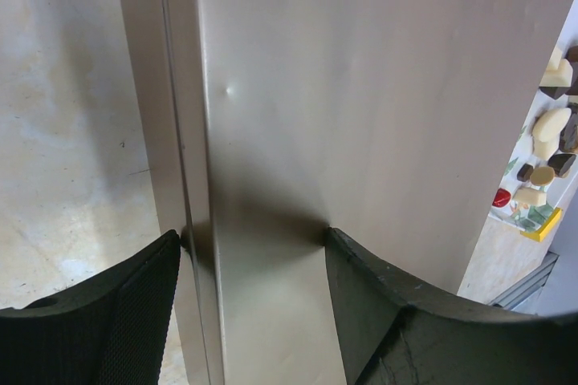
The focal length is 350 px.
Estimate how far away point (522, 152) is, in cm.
38.3
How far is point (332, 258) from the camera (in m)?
0.133
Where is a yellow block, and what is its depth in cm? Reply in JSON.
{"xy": [539, 234], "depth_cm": 48.4}
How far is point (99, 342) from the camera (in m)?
0.070
